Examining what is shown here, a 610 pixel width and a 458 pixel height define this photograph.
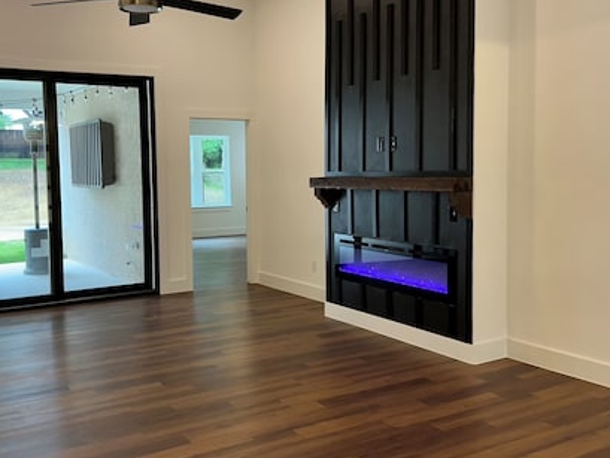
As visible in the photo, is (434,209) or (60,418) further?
(434,209)

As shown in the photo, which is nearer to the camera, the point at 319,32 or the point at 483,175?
the point at 483,175

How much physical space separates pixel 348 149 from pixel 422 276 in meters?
1.32

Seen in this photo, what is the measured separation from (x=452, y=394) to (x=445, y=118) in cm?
197

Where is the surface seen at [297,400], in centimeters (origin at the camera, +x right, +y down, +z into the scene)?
(-5, 105, 403)

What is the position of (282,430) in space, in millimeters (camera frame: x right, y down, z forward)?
(-125, 1092, 3570)

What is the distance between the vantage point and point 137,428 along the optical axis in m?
3.56

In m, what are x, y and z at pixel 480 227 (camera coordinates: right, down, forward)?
(1.26, -0.01, 4.79)

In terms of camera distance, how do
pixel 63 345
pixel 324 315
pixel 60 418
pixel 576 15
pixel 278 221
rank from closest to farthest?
pixel 60 418
pixel 576 15
pixel 63 345
pixel 324 315
pixel 278 221

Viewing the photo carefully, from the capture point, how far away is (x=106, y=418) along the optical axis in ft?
12.2

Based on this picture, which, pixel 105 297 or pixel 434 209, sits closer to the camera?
pixel 434 209

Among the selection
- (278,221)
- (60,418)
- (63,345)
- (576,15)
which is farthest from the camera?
(278,221)

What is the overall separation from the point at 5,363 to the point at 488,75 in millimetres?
4098

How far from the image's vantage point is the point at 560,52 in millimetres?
4498

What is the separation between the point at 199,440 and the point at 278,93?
4.85 m

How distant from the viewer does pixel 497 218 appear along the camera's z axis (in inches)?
191

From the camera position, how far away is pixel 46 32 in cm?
645

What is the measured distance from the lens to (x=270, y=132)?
763 cm

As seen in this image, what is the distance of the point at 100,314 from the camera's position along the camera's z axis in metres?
6.39

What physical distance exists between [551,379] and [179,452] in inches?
101

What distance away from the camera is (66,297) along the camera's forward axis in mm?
6892

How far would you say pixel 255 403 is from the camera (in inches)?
156

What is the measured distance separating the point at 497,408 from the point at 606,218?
1.42 m
